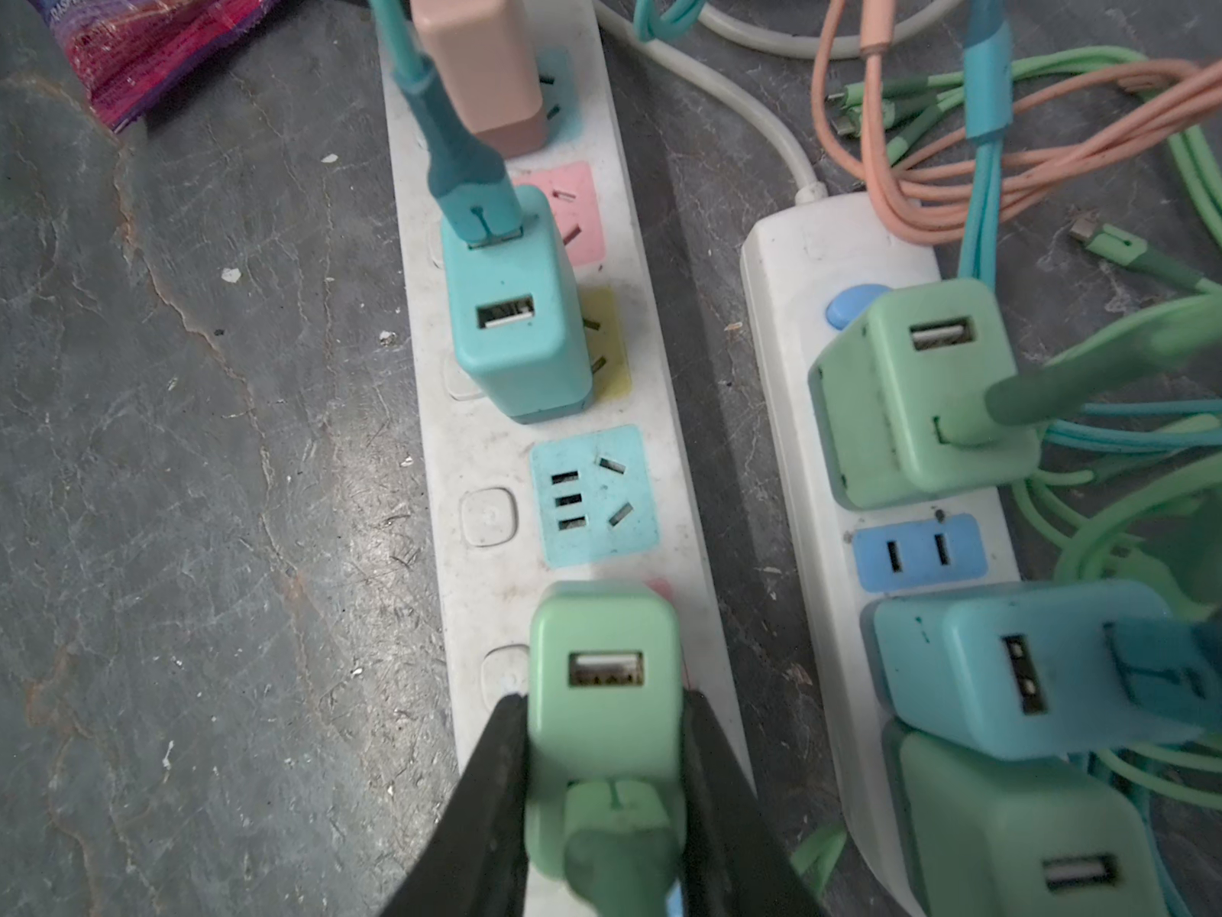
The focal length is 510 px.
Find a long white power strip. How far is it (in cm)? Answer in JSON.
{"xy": [441, 444], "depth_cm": 15.7}
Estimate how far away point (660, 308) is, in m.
0.189
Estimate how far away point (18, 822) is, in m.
0.176
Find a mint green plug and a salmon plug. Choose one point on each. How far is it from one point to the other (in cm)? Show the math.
Mint green plug: at (602, 659), depth ≈ 8.6 cm
Salmon plug: at (487, 64), depth ≈ 14.1 cm
Difference in the image plane ≈ 13.5 cm
Depth difference = 14.1 - 8.6 = 5.5 cm
Total distance = √(difference in the image plane² + depth difference²) = √(13.5² + 5.5²) = 14.6 cm
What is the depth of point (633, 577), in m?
0.145
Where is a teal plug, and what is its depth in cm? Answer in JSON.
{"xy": [509, 334], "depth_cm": 11.1}
